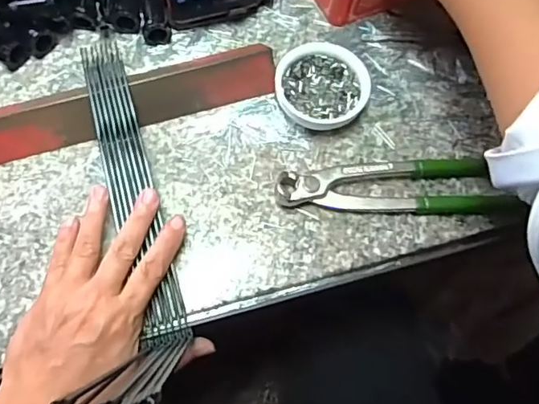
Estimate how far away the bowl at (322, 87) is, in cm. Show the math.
Edge pixels: (274, 87), (371, 87)
Physical size ≈ 7.7 cm
Size in pixels = 371 − 274 = 97 px
Focal length ≈ 530 px
Depth = focal length × physical size / size in pixels = 530 × 7.7 / 97 = 42.1 cm
